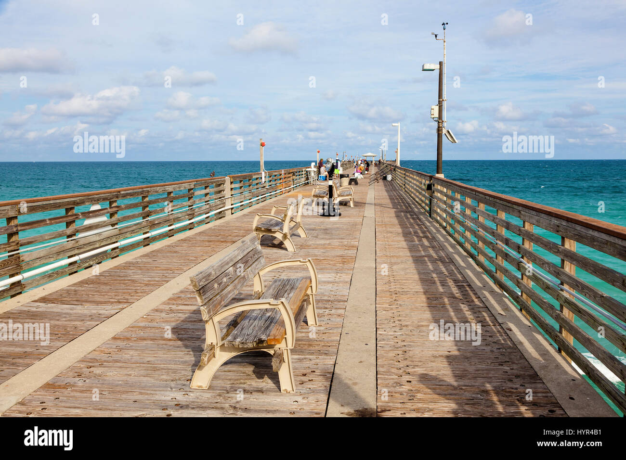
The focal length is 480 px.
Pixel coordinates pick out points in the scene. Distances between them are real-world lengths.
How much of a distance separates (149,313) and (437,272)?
4.42 m

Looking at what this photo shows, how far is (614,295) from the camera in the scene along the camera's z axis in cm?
1427

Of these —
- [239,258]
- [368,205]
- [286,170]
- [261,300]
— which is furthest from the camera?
[286,170]

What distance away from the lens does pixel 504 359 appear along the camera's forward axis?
4273mm

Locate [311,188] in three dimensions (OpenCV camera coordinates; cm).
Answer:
(-11, -260, 3025)

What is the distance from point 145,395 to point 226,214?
11889 millimetres

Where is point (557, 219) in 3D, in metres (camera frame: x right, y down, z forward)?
(2.27, -0.10, 4.46)

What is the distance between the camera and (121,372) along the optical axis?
4.07 meters

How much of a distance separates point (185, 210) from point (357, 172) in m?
33.4

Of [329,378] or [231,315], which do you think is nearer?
[329,378]

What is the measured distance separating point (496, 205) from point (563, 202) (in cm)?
5476

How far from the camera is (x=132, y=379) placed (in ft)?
12.9

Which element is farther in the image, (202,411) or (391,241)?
(391,241)

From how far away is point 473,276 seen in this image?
737 centimetres

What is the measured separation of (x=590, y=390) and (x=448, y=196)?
8.63 metres

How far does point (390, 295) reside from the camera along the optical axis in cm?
639

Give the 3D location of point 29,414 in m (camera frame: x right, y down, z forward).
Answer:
(-2.01, 1.31, 3.41)

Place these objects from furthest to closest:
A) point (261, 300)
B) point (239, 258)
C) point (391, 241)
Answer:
1. point (391, 241)
2. point (239, 258)
3. point (261, 300)

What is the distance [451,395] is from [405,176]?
23.9 meters

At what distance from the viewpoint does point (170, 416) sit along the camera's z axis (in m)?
3.35

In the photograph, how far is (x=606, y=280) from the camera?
11.5ft

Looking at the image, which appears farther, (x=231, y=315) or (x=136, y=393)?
(x=231, y=315)

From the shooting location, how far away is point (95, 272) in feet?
25.0
